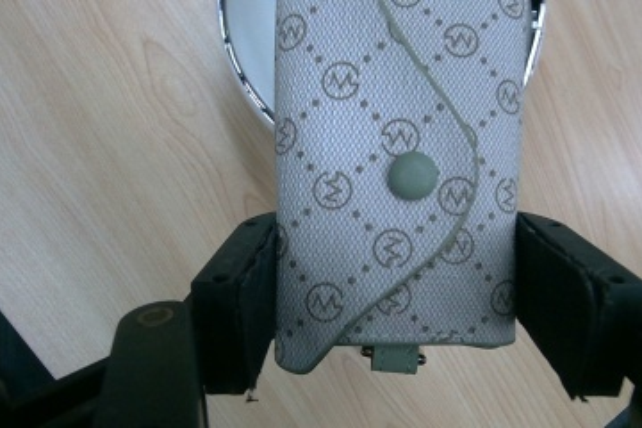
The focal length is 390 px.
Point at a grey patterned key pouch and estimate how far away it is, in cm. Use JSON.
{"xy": [396, 170], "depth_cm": 8.2}
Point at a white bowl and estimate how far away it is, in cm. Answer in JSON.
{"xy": [245, 54], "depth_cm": 16.2}
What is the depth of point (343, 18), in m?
0.081
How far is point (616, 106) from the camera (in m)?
0.292
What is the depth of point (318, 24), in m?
0.081
